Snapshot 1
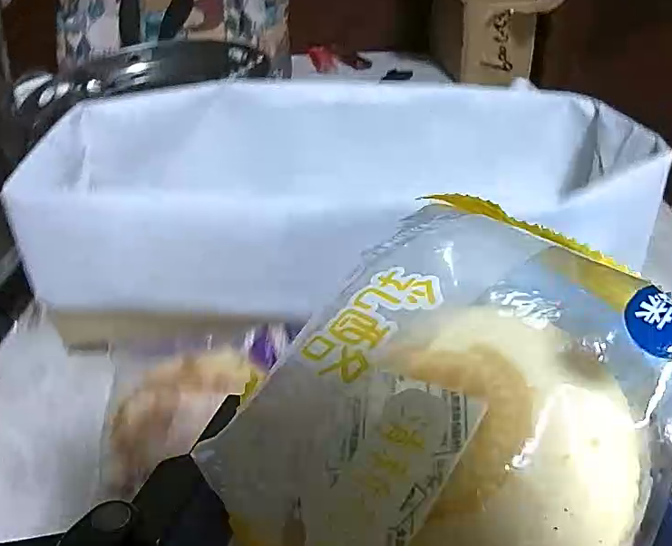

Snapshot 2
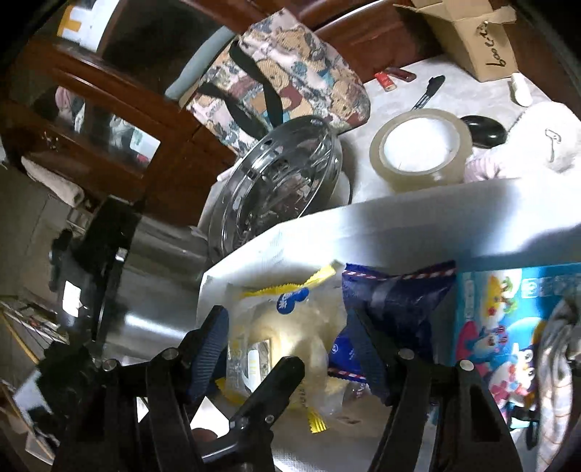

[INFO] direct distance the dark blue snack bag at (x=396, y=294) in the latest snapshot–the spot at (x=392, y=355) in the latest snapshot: 4 centimetres
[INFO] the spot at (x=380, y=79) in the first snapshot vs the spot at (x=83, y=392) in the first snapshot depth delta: 34 centimetres
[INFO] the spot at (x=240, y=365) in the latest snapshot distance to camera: 14 centimetres
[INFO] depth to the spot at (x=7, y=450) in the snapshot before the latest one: 24 centimetres
